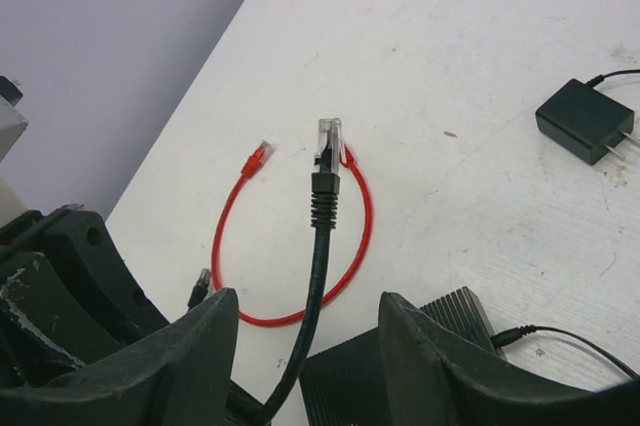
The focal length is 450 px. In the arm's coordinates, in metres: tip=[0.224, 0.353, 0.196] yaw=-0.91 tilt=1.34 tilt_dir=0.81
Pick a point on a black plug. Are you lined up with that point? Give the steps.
Black plug: at (584, 120)
Going straight down, the gripper lands at: (461, 373)
Gap right in the image ≈ 0.107 m
Gap up in the image ≈ 0.150 m
Image right, in the arm's axes = (cos(yaw), sin(yaw)) = (cos(-0.91), sin(-0.91)) = (0.614, -0.790)
Image up, in the arm's axes = (-sin(yaw), cos(yaw)) = (0.790, 0.614)
Move = gap right × image right + gap up × image up = 0.107 × (0.614, -0.790) + 0.150 × (0.790, 0.614) = (0.184, 0.008) m
New position = tip + move = (0.224, 0.353) + (0.184, 0.008) = (0.408, 0.361) m
Distance to move = √(0.184² + 0.008²) = 0.184 m
Lined up (within 0.02 m)? 0.184 ≥ 0.02, so no
